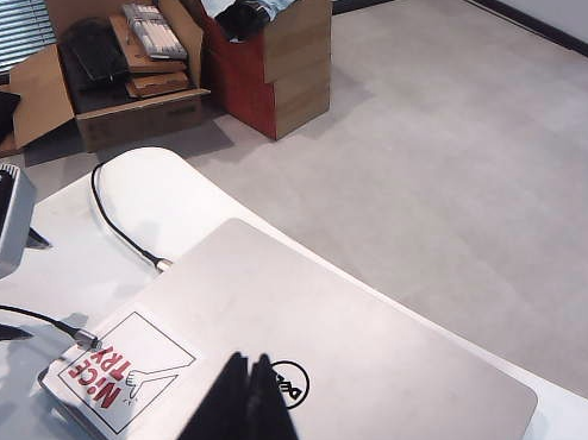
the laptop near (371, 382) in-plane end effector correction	right 5.8 cm, then down 28.4 cm
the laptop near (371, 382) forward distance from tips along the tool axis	21.3 cm
